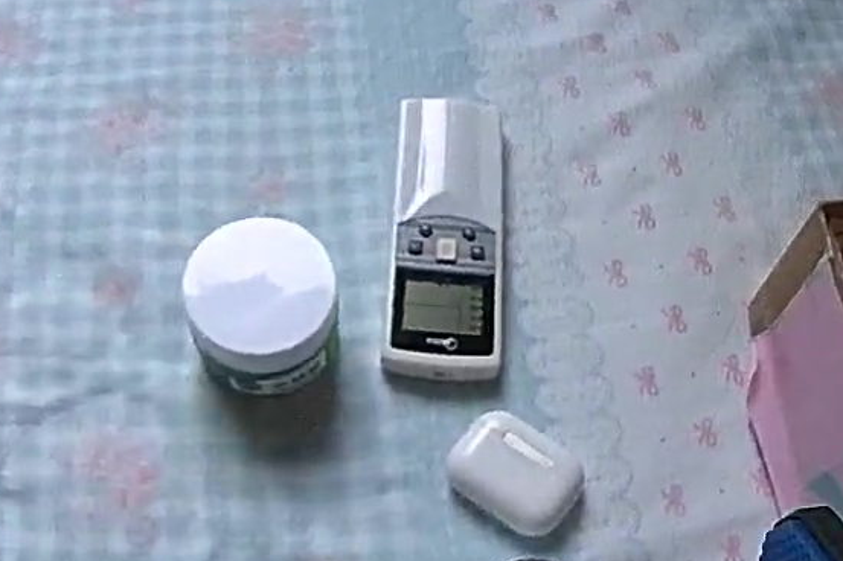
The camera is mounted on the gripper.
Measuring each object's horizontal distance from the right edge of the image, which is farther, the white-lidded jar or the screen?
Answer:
the white-lidded jar
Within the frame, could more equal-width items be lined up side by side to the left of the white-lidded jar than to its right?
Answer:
no
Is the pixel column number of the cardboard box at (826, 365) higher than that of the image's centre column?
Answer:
yes
